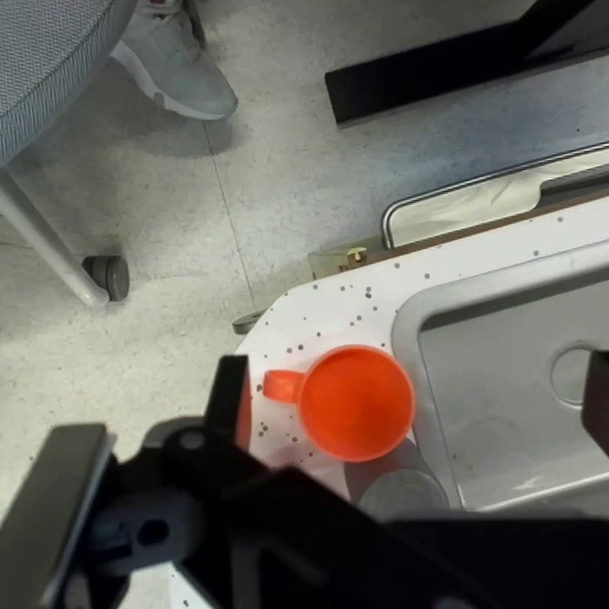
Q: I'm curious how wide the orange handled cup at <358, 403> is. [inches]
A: 2.3 in
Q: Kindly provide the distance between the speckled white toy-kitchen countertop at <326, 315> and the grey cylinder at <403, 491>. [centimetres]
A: 10.6 cm
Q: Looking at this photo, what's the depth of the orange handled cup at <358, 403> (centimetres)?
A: 30.6 cm
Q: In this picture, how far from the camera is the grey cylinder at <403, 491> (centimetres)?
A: 27.6 cm
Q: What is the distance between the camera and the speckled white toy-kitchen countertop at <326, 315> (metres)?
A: 0.341 m
